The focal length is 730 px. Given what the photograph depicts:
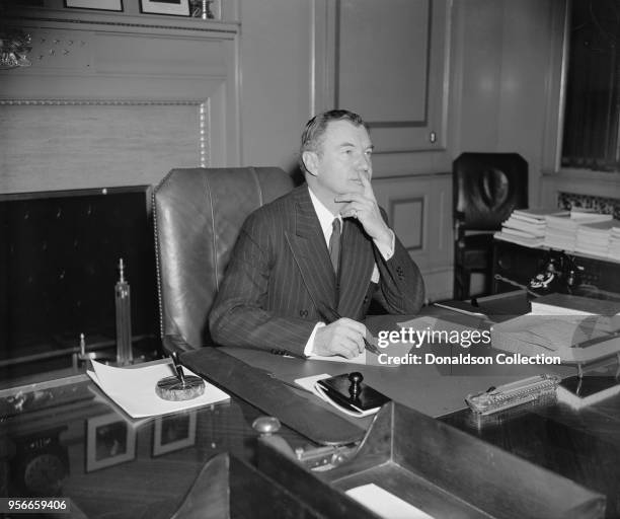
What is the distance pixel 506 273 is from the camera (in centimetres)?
397

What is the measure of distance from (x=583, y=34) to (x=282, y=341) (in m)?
3.74

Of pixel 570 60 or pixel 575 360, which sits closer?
pixel 575 360

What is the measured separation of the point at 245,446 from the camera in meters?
1.18

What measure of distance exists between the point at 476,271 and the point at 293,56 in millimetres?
1685

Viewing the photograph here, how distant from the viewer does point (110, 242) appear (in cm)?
340

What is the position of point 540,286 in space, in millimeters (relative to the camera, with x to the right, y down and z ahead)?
(833, 97, 2627)

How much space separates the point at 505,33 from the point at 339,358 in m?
3.93

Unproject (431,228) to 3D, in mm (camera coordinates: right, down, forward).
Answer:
(808, -206, 4852)

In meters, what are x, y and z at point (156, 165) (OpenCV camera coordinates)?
(-0.73, -0.45, 3.45)

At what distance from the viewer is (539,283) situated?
8.68 ft

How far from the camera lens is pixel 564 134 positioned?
483 cm

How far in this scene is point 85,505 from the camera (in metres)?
1.01

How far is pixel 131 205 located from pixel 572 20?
3092 millimetres

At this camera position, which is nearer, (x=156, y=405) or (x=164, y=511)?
(x=164, y=511)

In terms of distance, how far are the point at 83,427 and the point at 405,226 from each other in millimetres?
3602

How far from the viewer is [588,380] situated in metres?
1.54

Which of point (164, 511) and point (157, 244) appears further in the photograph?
point (157, 244)

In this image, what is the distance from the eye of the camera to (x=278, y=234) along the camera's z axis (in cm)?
215

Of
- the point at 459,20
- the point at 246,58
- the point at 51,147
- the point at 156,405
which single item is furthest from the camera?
the point at 459,20

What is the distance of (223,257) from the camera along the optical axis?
2.23 meters

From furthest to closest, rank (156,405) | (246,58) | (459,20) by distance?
(459,20), (246,58), (156,405)

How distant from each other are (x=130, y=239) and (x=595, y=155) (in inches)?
116
